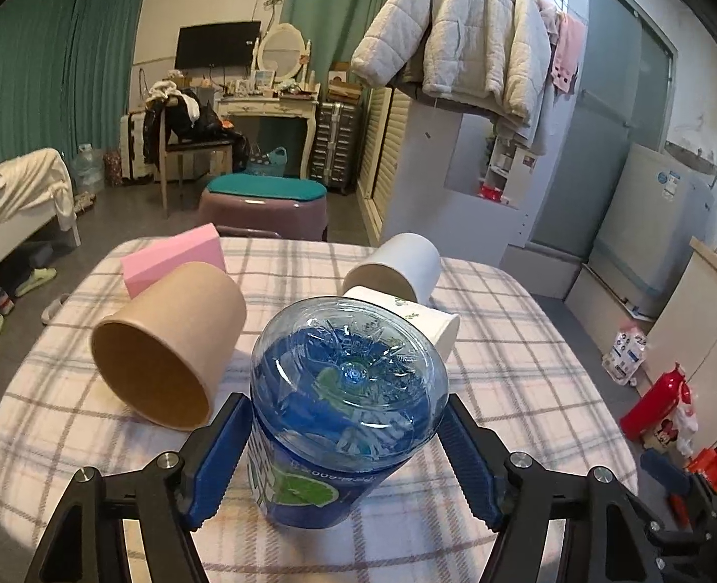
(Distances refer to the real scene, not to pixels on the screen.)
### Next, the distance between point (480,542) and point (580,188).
~1.688 meters

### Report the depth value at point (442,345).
~0.203 meters

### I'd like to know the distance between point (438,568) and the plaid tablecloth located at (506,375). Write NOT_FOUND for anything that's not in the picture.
~0.189 meters

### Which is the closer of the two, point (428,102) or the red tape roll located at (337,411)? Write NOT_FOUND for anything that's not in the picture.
NOT_FOUND

